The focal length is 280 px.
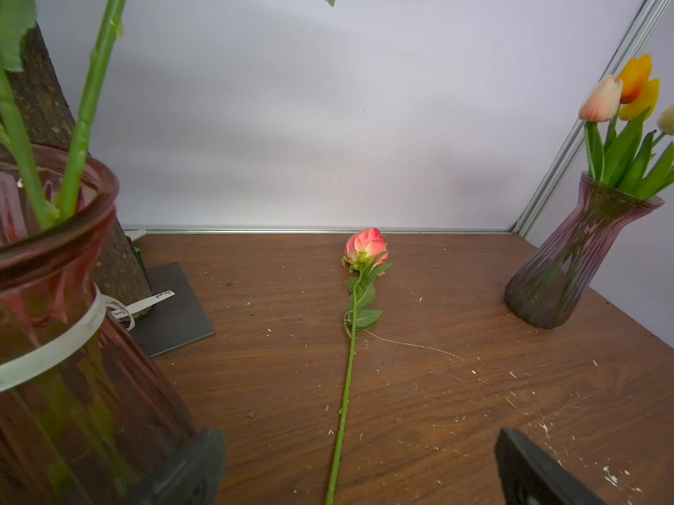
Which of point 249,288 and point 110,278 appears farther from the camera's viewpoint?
point 249,288

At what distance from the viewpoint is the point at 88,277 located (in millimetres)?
114

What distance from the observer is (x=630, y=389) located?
0.367 meters

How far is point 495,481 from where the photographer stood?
0.805 ft

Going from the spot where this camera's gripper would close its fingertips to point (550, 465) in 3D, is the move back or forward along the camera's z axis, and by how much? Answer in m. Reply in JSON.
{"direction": "back", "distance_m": 0.024}

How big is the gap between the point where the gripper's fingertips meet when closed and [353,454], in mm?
197

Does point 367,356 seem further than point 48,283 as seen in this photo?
Yes

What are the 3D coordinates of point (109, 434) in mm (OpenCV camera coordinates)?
(-113, 85, 143)

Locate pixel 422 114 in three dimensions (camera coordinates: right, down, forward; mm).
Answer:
(164, -241, 544)

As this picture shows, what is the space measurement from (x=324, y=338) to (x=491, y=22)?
1.853 feet

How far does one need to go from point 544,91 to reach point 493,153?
5.68 inches

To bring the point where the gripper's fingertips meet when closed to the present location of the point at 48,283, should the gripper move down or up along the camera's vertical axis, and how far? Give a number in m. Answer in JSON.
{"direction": "up", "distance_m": 0.048}

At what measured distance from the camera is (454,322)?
41.6 centimetres

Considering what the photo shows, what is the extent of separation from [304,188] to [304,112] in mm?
120

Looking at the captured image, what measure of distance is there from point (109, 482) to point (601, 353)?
613mm

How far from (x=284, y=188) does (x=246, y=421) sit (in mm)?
374

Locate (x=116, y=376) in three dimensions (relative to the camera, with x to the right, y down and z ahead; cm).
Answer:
(-11.0, 5.9, 14.7)

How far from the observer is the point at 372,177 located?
1.899 feet

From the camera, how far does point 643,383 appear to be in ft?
1.251

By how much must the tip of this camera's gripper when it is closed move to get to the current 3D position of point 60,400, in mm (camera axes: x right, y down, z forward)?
(-120, 0, 29)

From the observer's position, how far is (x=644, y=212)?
0.338 meters

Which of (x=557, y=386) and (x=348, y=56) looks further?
(x=348, y=56)

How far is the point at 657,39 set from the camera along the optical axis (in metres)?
0.545

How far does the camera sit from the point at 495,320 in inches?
17.23

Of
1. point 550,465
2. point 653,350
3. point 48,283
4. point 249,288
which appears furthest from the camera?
point 653,350

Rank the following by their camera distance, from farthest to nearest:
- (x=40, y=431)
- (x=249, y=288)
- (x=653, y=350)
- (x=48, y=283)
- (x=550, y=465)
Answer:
(x=653, y=350) > (x=249, y=288) > (x=40, y=431) > (x=48, y=283) > (x=550, y=465)

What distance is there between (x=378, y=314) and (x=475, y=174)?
455 millimetres
